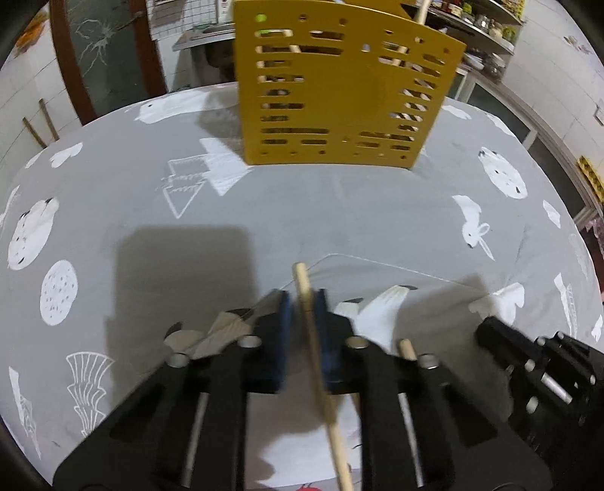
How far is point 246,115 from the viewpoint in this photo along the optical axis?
0.139 metres

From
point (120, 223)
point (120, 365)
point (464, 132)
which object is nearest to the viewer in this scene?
point (120, 365)

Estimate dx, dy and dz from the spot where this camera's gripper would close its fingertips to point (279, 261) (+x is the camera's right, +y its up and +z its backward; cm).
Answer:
(-1.3, 2.3, -0.6)

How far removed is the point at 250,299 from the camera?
0.408 ft

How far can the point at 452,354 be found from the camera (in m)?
0.112

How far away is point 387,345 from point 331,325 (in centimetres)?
4.9

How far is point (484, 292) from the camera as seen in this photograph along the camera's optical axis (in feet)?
0.437

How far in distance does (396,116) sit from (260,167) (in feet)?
0.377

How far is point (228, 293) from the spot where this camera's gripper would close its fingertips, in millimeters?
42

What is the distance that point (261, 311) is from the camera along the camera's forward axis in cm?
12.1

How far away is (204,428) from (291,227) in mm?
124

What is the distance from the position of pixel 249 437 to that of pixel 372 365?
0.080 metres

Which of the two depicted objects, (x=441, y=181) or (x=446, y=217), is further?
(x=441, y=181)

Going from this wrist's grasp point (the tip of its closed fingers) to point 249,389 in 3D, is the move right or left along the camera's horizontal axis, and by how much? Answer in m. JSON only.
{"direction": "left", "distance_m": 0.017}

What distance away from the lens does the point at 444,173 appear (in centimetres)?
19.3

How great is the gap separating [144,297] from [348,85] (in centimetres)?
18.5

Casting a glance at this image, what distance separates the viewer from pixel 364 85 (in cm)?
12.4

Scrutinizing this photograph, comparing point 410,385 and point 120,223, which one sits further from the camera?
point 120,223

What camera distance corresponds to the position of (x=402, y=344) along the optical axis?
0.114 m

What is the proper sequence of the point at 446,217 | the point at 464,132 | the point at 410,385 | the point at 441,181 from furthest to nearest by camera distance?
the point at 464,132, the point at 441,181, the point at 446,217, the point at 410,385

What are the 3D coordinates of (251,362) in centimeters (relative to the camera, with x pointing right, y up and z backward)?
(-1.8, -4.2, -7.2)

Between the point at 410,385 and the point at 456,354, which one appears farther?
the point at 456,354

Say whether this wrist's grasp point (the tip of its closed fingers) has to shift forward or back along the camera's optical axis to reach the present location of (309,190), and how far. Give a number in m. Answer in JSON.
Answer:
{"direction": "forward", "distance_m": 0.035}

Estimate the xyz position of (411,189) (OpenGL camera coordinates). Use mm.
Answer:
(91, 43, -176)

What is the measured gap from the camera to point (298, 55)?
4.09 inches

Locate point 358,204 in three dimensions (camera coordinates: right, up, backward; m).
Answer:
(0.040, 0.026, -0.162)

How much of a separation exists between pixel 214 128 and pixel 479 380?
0.303m
